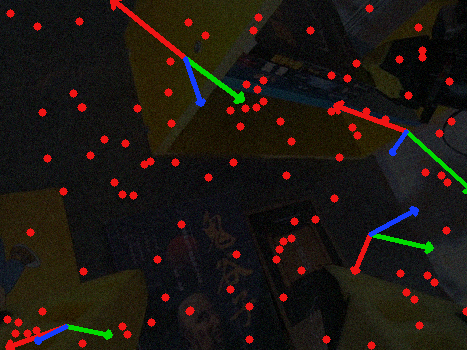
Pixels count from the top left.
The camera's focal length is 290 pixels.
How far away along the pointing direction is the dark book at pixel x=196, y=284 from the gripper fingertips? 0.139 m
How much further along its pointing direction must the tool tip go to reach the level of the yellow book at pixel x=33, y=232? 0.113 m
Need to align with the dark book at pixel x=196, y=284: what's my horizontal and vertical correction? left 0.036 m; down 0.150 m
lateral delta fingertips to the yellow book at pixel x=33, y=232 left 0.160 m
